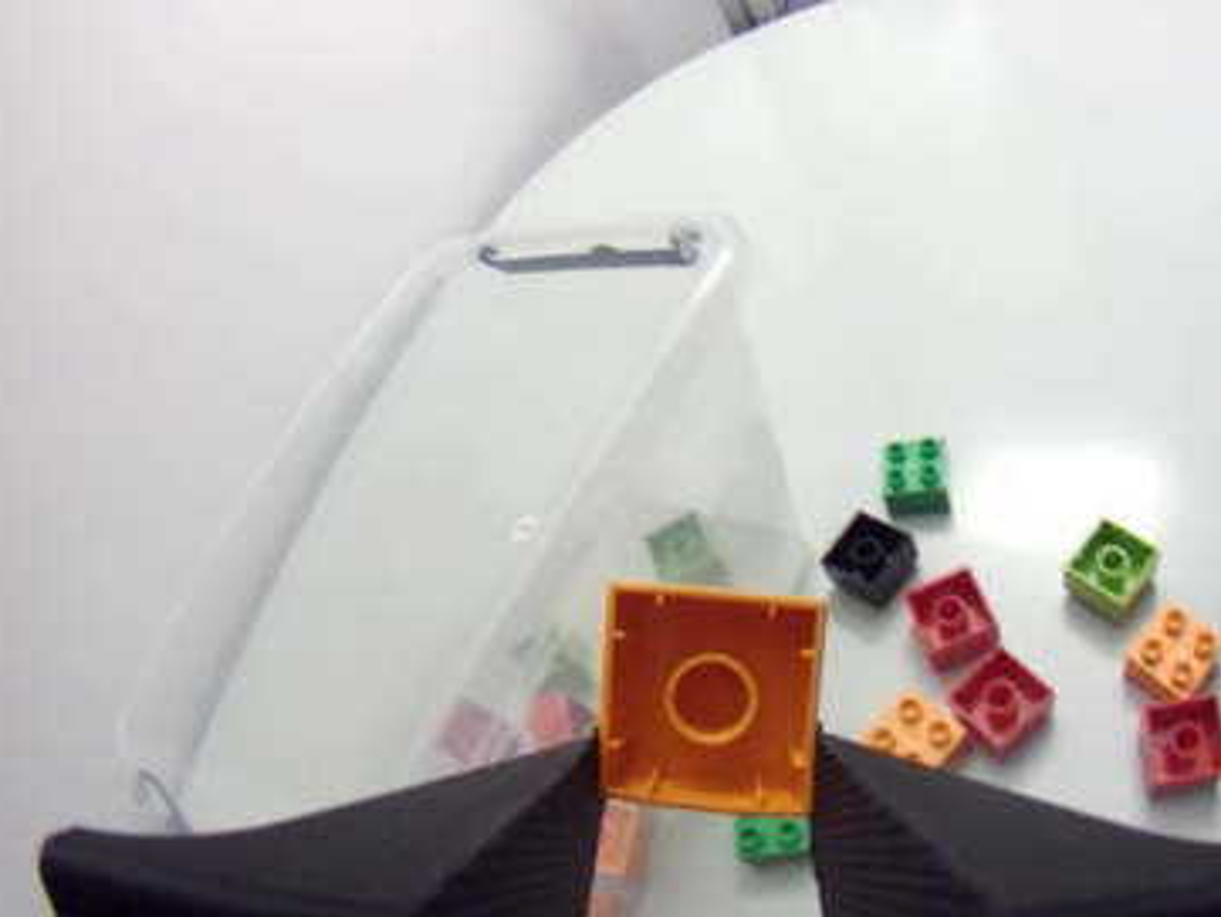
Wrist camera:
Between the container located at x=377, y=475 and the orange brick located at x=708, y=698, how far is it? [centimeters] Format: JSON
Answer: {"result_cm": 27.8}
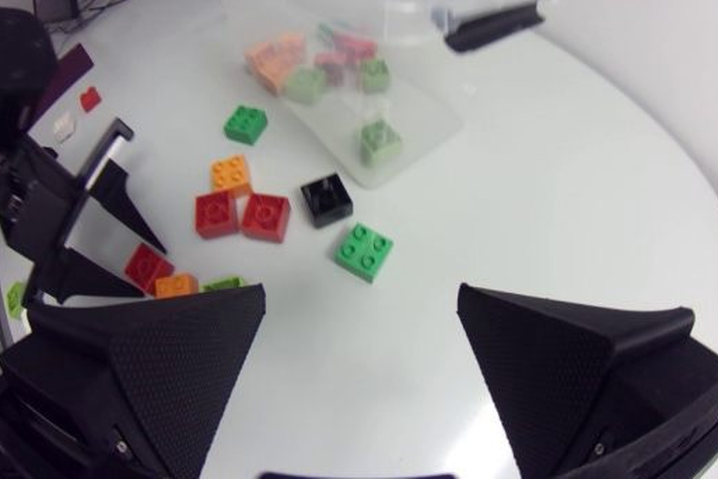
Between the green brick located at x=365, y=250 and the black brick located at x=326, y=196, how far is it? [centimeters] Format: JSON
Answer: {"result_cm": 5.4}
